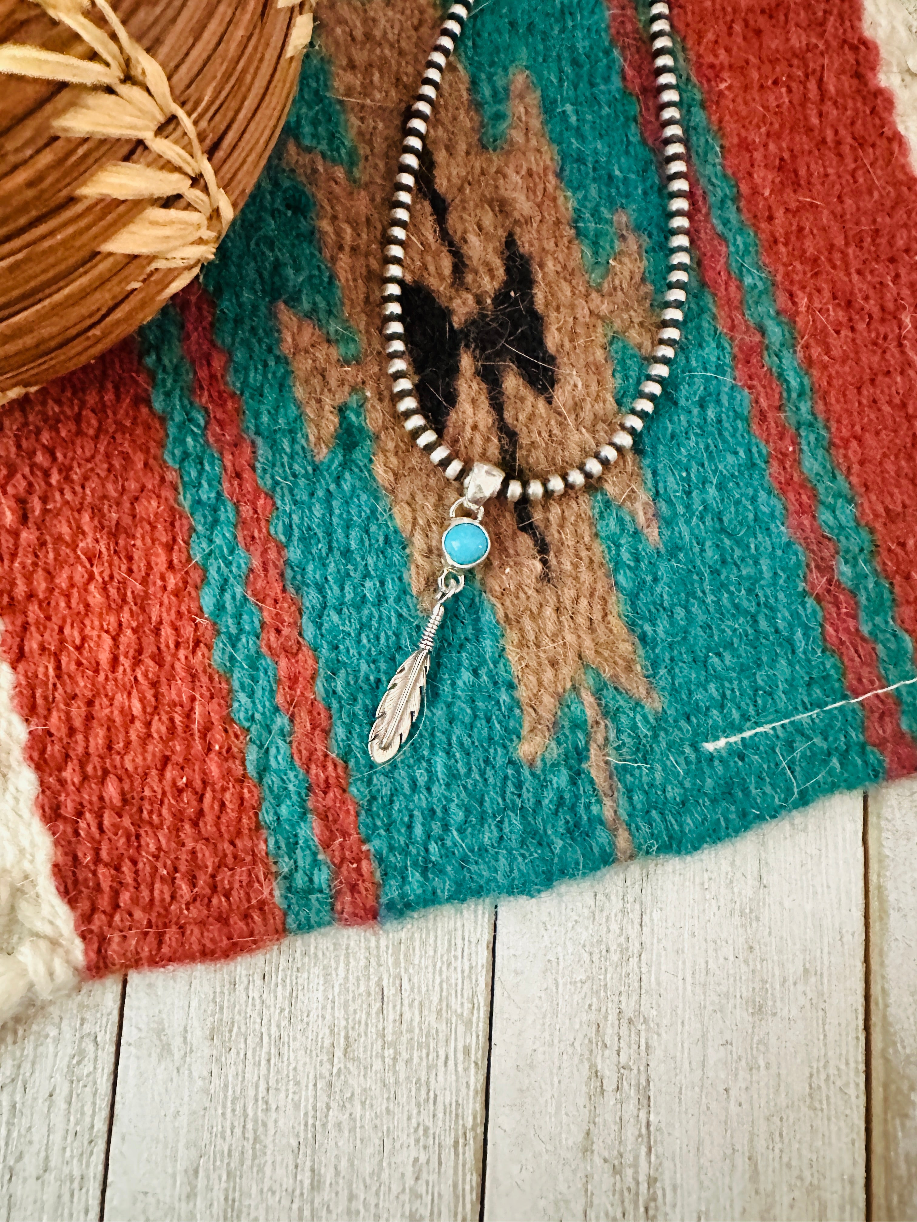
the spot at (770, 422) z distance from camera = 0.260 m
Distance (the silver feather charm at (408, 686), the turquoise stone pendant at (449, 583)) = 0.019 m
depth of the turquoise stone pendant at (449, 583) = 0.248 m
the spot at (65, 419) z distance from camera = 0.244 m
depth to the silver feather charm = 0.242 m
